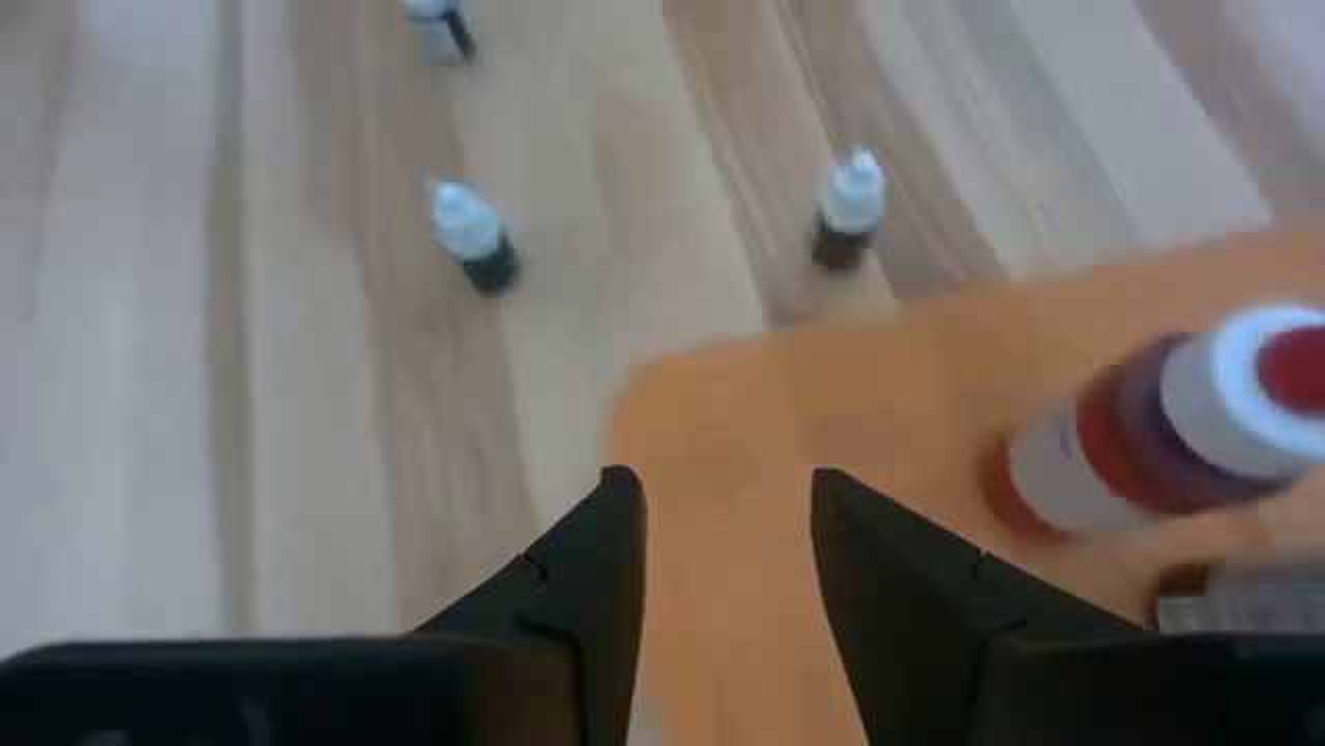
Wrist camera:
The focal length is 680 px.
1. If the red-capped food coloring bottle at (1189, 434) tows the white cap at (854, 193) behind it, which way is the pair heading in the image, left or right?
Right
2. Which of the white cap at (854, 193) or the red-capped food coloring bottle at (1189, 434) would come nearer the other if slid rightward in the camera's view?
The white cap
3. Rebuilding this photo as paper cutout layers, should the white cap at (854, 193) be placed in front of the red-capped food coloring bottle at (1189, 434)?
No
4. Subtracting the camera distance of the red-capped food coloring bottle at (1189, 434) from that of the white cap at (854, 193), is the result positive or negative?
Positive
